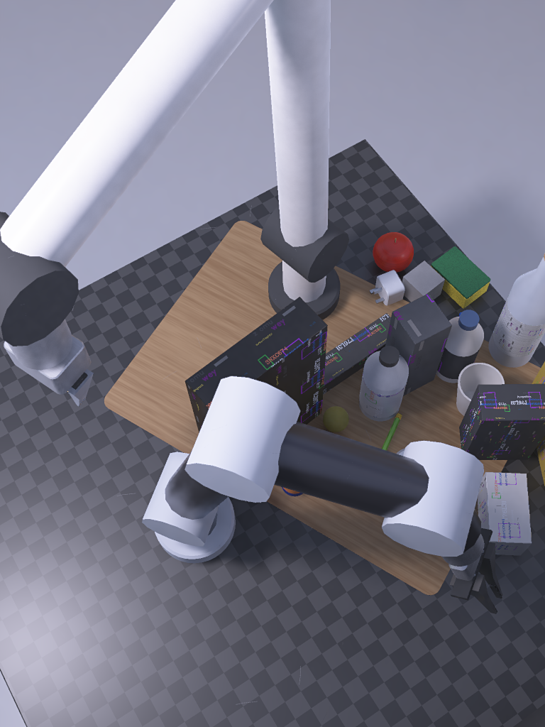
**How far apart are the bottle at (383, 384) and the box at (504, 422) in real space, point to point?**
about 0.19 m

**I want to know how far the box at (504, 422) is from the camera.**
about 1.28 m

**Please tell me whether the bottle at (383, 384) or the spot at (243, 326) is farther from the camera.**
the spot at (243, 326)

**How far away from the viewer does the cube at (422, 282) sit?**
about 1.52 m

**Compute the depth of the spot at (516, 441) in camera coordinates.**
about 1.35 m

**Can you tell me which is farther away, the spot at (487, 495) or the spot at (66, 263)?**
the spot at (487, 495)

